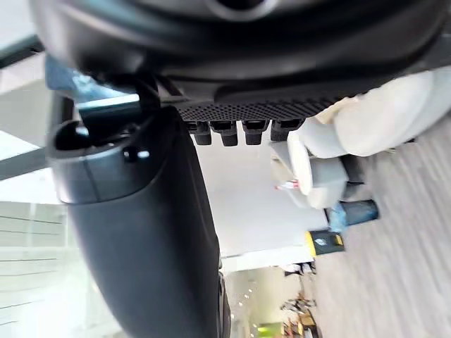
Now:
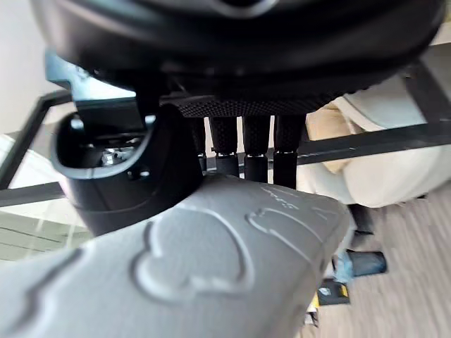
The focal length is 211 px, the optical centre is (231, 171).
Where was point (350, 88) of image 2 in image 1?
on the gripper
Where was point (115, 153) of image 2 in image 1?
moved
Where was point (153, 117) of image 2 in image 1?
moved
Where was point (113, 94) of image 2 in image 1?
moved
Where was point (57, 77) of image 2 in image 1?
moved
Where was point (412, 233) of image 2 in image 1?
[403, 178]
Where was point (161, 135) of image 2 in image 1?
moved
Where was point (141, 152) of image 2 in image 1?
moved
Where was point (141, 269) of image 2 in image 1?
out of view
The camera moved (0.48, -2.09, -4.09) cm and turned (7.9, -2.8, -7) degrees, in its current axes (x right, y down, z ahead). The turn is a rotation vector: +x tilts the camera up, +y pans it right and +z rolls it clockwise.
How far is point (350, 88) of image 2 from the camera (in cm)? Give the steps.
In image 1: it moves with the camera, so can't triangulate
Depth: about 5.7 cm
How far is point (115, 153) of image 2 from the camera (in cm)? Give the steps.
In image 1: it moved, so can't triangulate
Depth: about 5.5 cm
